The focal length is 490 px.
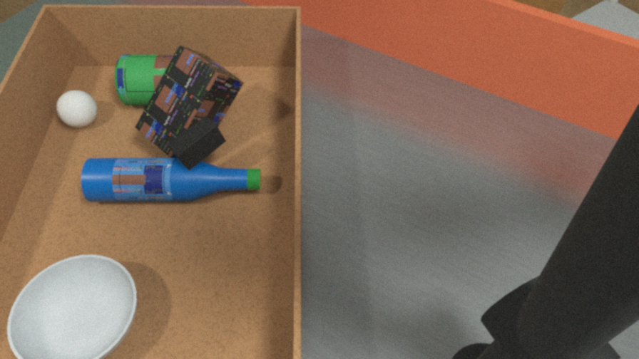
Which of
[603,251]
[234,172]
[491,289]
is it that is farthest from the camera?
[234,172]

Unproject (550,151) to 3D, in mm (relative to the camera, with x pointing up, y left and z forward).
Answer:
(44, -360, 764)

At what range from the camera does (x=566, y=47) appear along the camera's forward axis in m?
0.718

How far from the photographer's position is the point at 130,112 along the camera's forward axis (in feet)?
2.589

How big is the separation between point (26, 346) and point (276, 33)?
1.845 ft

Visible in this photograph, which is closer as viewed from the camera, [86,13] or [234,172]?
[234,172]

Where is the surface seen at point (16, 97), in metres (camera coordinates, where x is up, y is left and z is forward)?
(0.113, 0.420, 0.680)

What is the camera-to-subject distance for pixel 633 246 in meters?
0.192

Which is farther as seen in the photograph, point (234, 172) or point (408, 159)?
point (408, 159)

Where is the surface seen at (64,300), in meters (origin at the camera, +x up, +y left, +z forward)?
(-0.146, 0.306, 0.588)

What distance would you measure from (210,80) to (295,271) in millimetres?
287

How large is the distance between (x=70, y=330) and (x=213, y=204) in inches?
9.10

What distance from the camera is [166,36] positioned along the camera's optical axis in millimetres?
809

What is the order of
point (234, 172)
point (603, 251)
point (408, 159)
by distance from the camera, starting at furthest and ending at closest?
point (408, 159)
point (234, 172)
point (603, 251)

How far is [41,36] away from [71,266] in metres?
0.380

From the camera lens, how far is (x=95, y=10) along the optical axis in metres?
0.767

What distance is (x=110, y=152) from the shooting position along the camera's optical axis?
2.425 ft

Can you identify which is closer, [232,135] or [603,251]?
[603,251]

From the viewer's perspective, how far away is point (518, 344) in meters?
0.381

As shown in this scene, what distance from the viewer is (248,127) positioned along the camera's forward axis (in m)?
0.776

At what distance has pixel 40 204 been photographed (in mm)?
680

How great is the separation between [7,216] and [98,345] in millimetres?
238

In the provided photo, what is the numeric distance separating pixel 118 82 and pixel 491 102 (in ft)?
1.968
